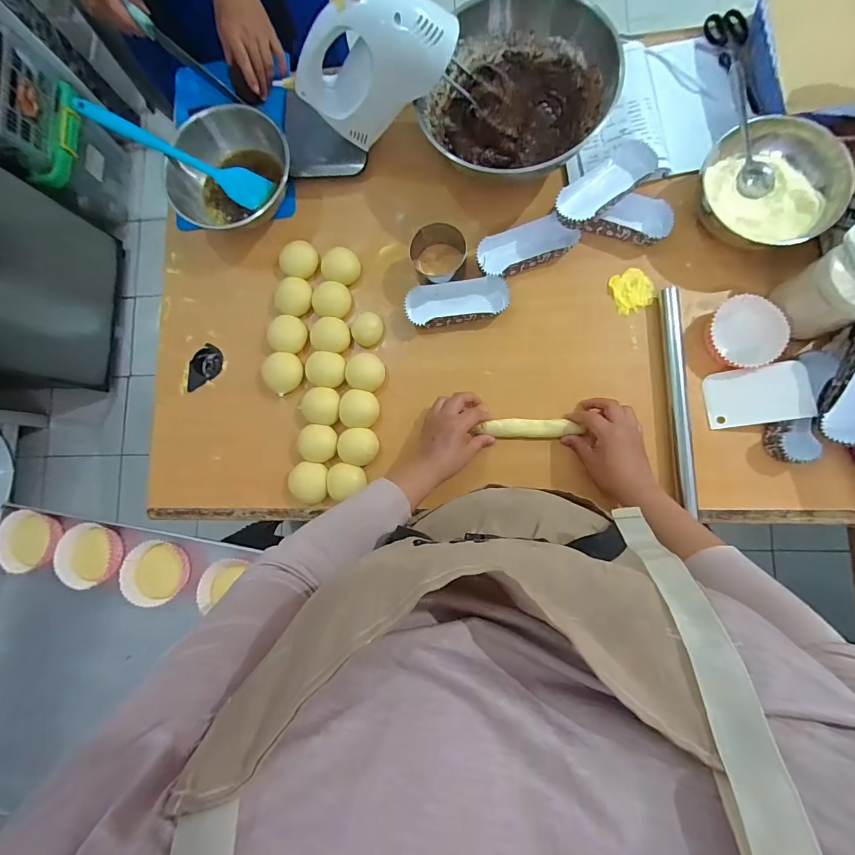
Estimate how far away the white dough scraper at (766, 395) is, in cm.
53.0
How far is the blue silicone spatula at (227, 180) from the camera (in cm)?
60.0
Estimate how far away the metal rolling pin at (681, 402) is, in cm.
53.5
